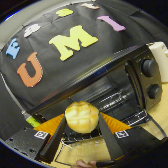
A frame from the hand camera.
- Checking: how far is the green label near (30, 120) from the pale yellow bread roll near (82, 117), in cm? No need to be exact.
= 40
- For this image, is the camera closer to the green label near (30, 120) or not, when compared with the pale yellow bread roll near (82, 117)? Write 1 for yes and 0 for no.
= 0
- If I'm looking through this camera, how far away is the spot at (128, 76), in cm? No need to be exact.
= 13
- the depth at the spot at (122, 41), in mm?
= 472
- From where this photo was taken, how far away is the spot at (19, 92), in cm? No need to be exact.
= 58
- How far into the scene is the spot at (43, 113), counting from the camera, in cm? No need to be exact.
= 17
